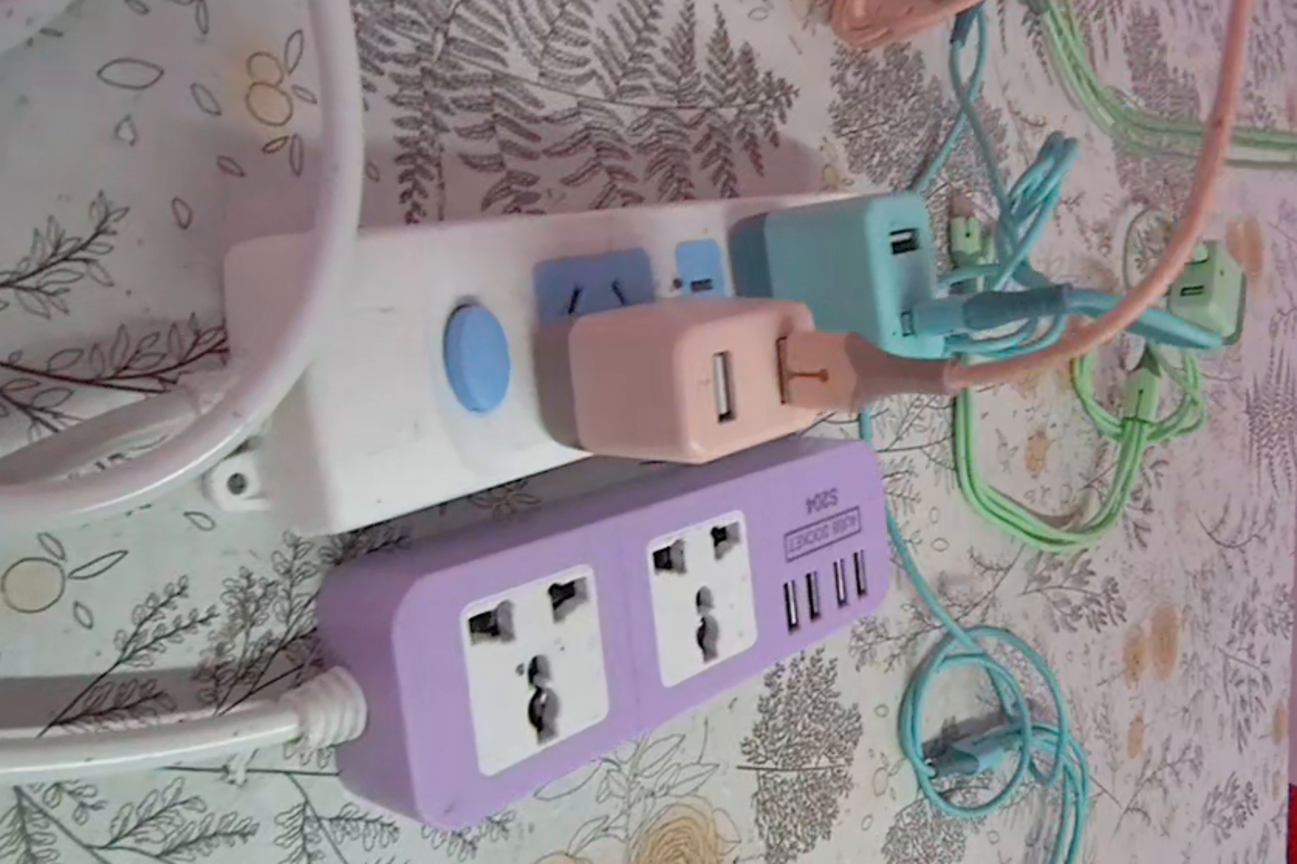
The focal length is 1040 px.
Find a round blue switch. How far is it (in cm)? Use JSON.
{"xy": [479, 367], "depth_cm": 20.7}
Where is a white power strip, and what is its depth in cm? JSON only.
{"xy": [407, 426], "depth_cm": 19.8}
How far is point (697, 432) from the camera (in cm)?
19.4
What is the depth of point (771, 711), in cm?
32.1
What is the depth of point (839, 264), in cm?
24.3
